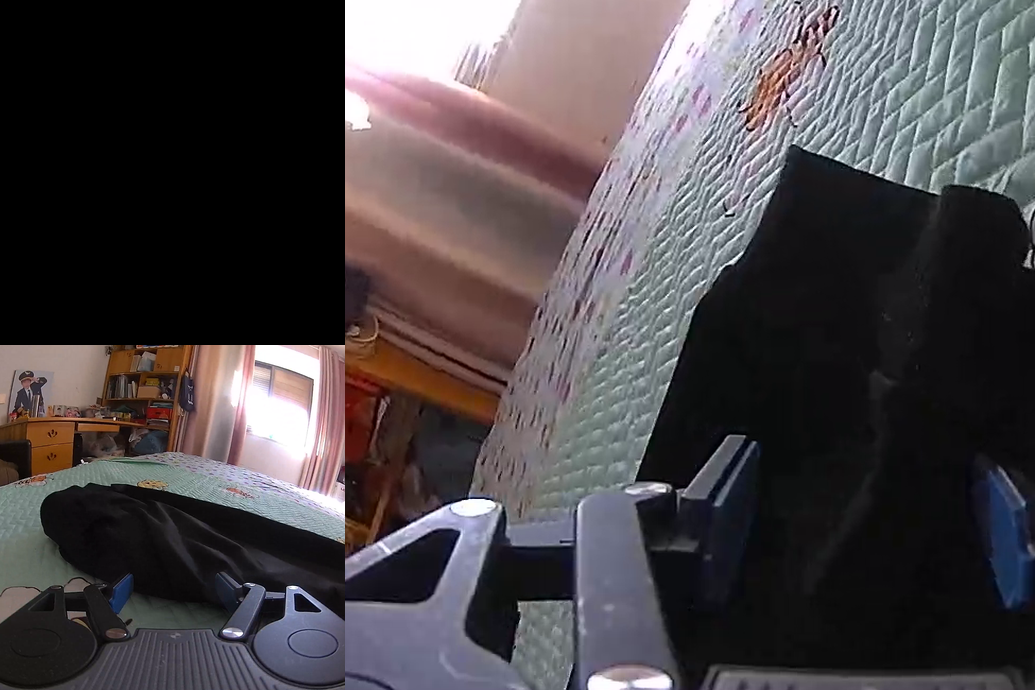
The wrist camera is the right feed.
(1) Tell me by how much the spot at pixel (493, 10) is farther from the camera than the spot at pixel (796, 25). (Unit: centimeters) Format: JSON
Solution: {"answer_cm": 177}
(2) Tell me by how much the spot at pixel (469, 406) is farther from the camera than the spot at pixel (756, 78). (Unit: centimeters) Format: JSON
Solution: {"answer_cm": 174}
(3) At what distance from the camera does the spot at pixel (391, 496) appear? (Unit: centimeters) Format: JSON
Solution: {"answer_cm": 231}
(4) Measure the straight-line distance from the spot at pixel (391, 496) to the spot at pixel (469, 406). (Unit: centimeters) Format: JSON
Solution: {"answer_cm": 40}
